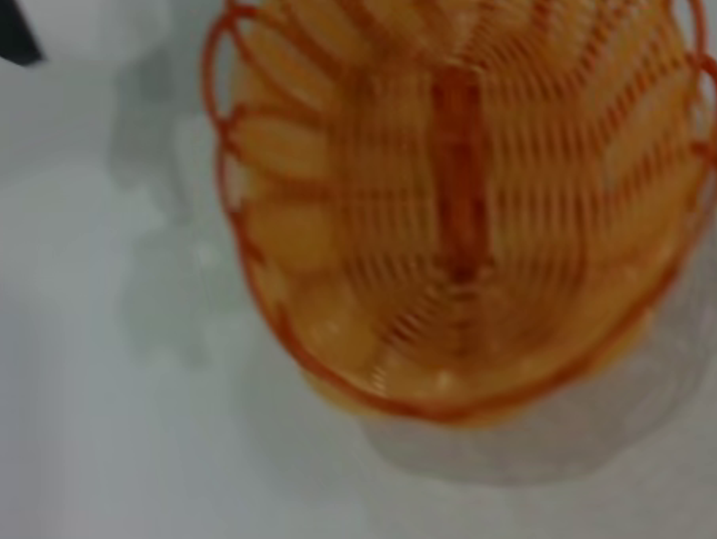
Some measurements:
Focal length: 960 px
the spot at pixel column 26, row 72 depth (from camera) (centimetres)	35.7
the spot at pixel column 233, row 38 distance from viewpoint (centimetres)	27.7
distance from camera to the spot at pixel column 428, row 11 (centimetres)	31.5
